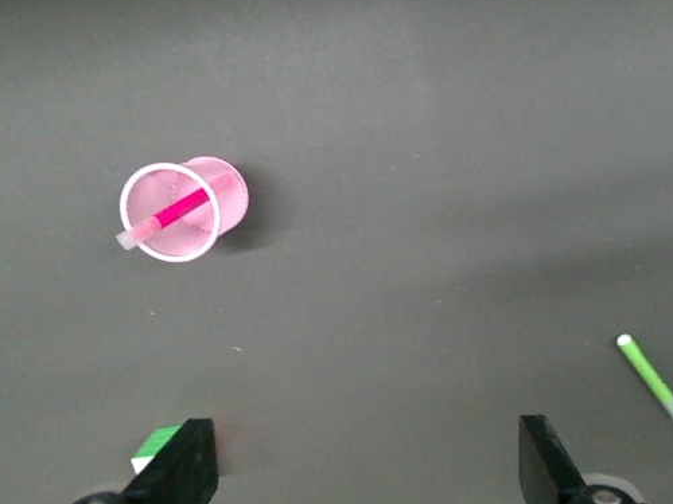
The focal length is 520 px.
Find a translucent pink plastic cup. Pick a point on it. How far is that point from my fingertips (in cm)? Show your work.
Where the fingertips would meet: at (369, 451), depth ~ 16.4 cm
Translucent pink plastic cup: at (160, 187), depth ~ 49.7 cm
Forward = object depth - fingertip depth = 49.7 - 16.4 = 33.3 cm
Right of the fingertips ~ -22.1 cm
Down from the fingertips ~ -12.6 cm
Straight-line distance = sqrt(forward**2 + right**2 + down**2) = sqrt(33.3**2 + (-22.1)**2 + (-12.6)**2) = 41.9 cm
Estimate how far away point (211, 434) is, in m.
0.163
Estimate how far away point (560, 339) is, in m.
0.593
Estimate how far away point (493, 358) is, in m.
0.602
